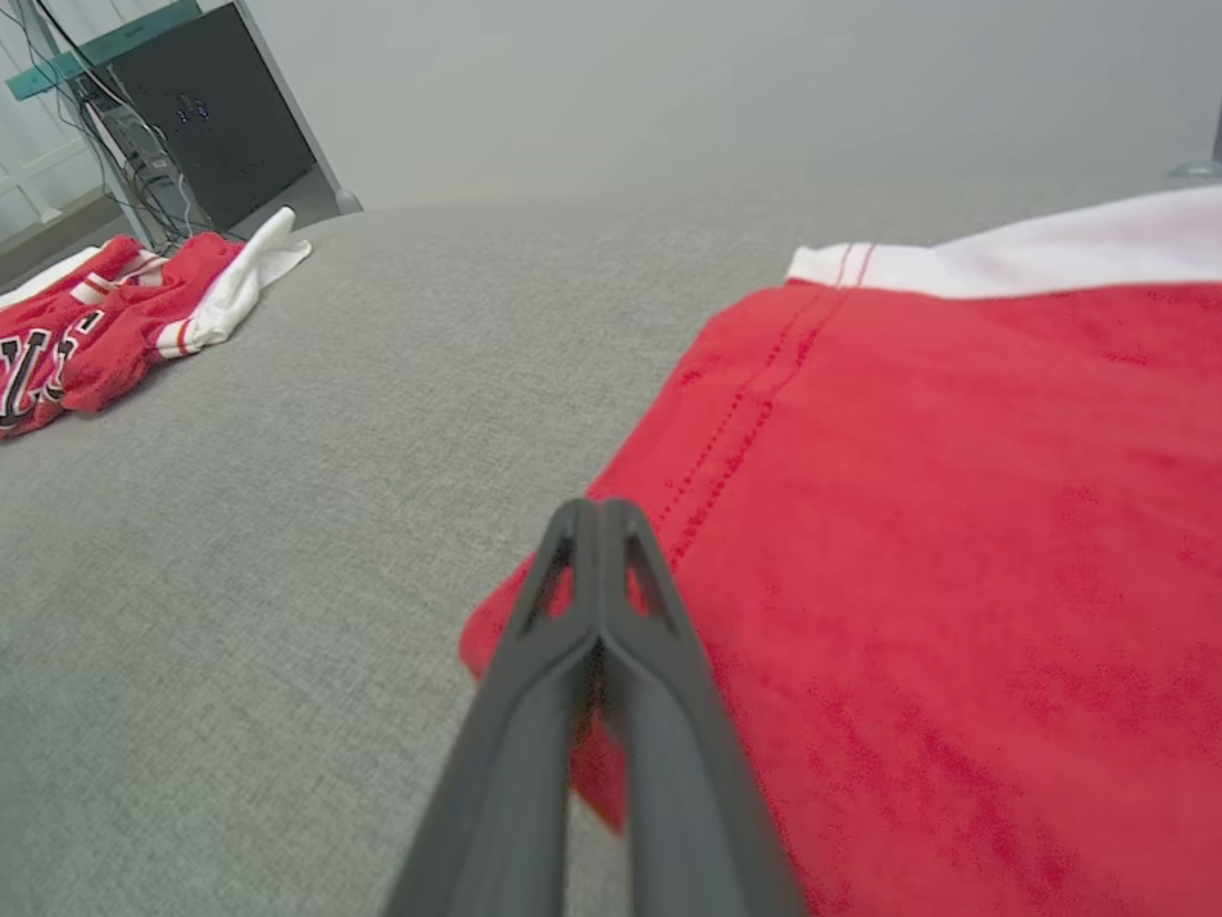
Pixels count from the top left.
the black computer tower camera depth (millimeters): 1817
